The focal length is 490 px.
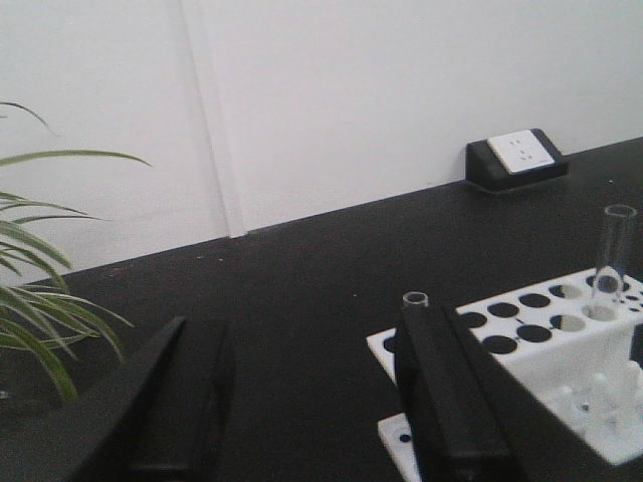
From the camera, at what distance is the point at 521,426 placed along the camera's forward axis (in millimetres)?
74

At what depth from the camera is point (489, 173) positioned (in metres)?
0.85

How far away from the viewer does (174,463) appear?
72 mm

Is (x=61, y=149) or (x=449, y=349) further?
(x=61, y=149)

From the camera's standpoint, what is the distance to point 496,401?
0.08m

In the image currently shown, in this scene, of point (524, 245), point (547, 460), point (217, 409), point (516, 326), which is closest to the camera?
point (547, 460)

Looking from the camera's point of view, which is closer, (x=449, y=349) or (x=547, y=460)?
(x=547, y=460)

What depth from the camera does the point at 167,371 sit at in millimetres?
95

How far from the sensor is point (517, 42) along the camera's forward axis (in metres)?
0.85

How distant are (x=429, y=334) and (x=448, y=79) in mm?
814

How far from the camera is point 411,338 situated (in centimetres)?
10.0

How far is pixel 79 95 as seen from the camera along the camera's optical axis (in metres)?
0.69

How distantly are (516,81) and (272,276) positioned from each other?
1.846 ft

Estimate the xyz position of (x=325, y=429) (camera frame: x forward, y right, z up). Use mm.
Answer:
(419, 12, -176)

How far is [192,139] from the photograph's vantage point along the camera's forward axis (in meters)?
0.76

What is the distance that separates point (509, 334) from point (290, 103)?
1.734ft

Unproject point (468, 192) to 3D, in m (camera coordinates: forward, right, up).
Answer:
(0.862, 0.272, 0.047)

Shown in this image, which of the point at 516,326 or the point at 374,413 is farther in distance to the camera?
the point at 374,413

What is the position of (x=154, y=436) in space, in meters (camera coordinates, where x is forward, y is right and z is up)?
(0.078, -0.025, -0.034)

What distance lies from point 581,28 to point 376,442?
82.0 centimetres

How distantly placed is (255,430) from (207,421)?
1.233 ft

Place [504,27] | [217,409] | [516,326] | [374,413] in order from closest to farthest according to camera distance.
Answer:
[217,409], [516,326], [374,413], [504,27]

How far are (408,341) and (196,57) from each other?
2.280 feet
